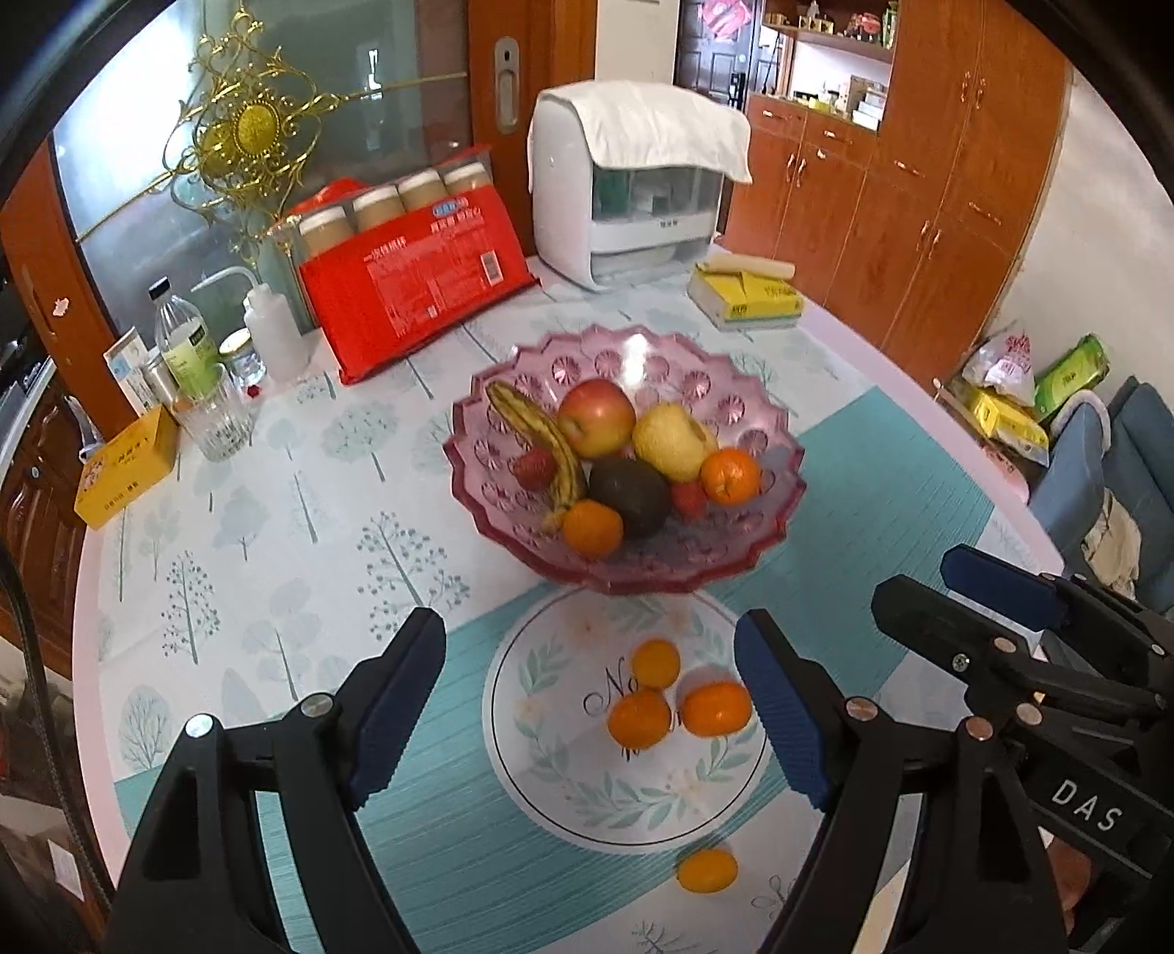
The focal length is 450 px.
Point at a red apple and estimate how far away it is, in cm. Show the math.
Location: (596, 415)
Edges: (565, 438), (628, 399)
Size in the image = √((628 - 565)² + (438 - 399)²) = 74 px
True size ≈ 6.1 cm
Depth = focal length · true size / size in the image = 450 · 6.1 / 74 = 37.1 cm
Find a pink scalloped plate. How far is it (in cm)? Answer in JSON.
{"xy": [654, 369], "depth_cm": 42.1}
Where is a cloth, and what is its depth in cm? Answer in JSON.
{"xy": [633, 124], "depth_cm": 39.0}
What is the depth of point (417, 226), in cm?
41.6
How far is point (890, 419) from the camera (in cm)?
46.1
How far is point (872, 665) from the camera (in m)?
0.292
